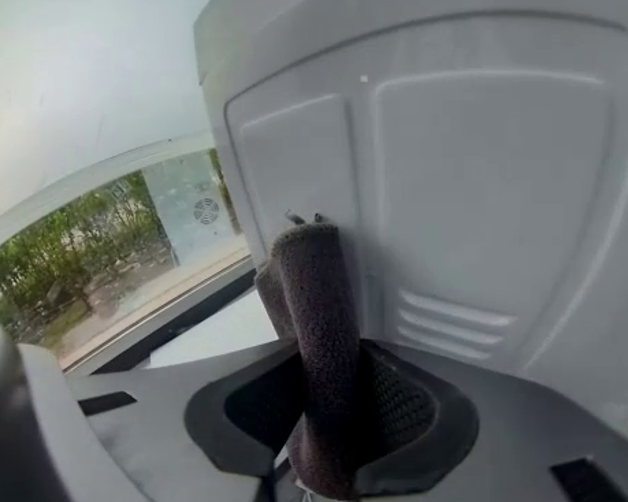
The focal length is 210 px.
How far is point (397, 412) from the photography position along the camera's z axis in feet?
0.229

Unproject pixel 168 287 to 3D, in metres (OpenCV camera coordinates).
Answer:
(-0.450, 0.117, 0.577)

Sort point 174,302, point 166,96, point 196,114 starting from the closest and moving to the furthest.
point 166,96 < point 196,114 < point 174,302

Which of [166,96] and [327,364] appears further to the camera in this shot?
[166,96]

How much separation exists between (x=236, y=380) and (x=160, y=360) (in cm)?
50.8

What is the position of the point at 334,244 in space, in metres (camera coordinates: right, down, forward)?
(0.010, -0.003, 0.097)

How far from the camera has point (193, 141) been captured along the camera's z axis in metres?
0.448

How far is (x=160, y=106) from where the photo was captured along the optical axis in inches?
14.55

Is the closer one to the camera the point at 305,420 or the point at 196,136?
the point at 305,420

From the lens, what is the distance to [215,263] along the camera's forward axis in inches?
26.22

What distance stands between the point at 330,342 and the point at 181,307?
21.24 inches

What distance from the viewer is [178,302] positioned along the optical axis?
500 millimetres

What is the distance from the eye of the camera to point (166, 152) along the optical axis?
0.412 m

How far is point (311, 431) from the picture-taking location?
8.8 centimetres

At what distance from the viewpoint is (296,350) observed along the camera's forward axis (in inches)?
3.65

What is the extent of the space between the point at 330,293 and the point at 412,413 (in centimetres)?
6.0

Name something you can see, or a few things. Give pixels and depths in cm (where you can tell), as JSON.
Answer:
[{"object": "rolled cloth", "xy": [316, 349], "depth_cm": 9.0}, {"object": "panel", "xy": [497, 171]}]

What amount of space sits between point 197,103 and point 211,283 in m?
0.486
